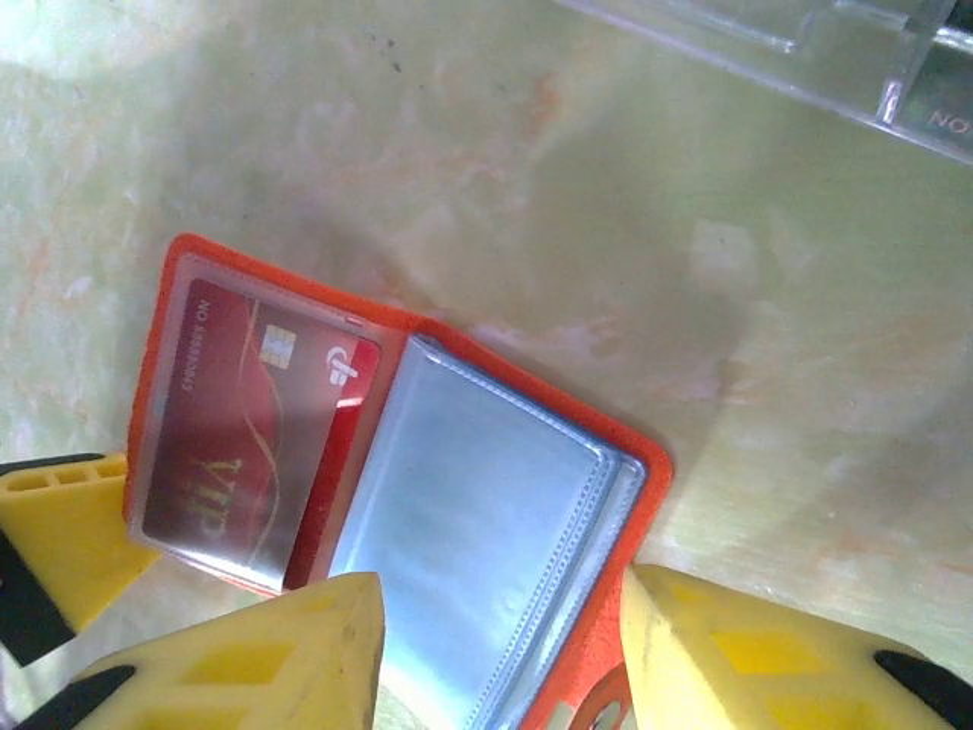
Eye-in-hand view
In the camera image, which side of the red card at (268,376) is the hand on: right or left?
Right.
Would 50 millimeters of travel straight ahead put the fingertips further forward than the red card? True or false?
False.
gripper goes 60 millimeters forward, fingertips short of the white logo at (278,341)? True or false?
True.
is the white logo sitting to the right of the fingers? True or false?
False.
